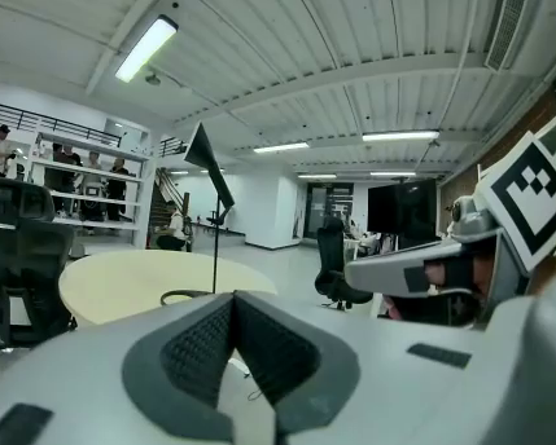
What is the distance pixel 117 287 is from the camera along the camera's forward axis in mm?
591

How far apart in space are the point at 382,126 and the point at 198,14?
141.82 inches

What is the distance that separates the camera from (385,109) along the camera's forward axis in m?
2.87

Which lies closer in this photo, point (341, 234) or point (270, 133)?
point (341, 234)

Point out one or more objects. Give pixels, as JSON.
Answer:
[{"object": "lamp", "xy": [210, 168]}]

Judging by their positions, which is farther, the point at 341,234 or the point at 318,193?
the point at 318,193

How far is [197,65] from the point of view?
192.9 centimetres

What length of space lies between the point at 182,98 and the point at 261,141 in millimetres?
2417

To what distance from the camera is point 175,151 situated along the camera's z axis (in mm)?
6255

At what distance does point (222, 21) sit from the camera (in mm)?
1292

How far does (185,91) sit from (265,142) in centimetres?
296.4

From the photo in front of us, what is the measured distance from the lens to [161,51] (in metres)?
1.56

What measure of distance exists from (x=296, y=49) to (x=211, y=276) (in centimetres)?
243.3

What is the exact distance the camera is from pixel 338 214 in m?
5.70

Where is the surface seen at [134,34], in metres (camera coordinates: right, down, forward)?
(-1.473, -2.064, 1.179)

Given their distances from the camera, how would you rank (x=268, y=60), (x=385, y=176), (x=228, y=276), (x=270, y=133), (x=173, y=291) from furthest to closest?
(x=385, y=176)
(x=270, y=133)
(x=268, y=60)
(x=228, y=276)
(x=173, y=291)

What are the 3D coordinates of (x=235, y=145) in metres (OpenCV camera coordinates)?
(-1.159, -2.177, 5.170)

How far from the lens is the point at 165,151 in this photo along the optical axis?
6463 mm
